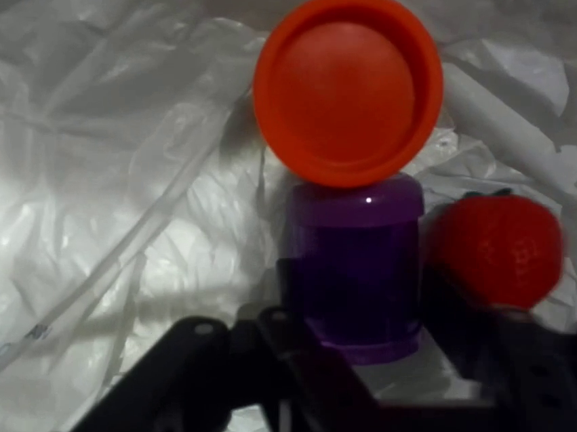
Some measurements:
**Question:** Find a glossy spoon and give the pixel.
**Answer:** glossy spoon not visible

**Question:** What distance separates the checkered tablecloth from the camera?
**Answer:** not in view

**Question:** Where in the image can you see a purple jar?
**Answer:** column 356, row 248

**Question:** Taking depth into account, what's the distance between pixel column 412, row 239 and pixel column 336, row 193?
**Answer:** 1.1 inches

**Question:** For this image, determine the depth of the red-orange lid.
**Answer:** 5.1 inches

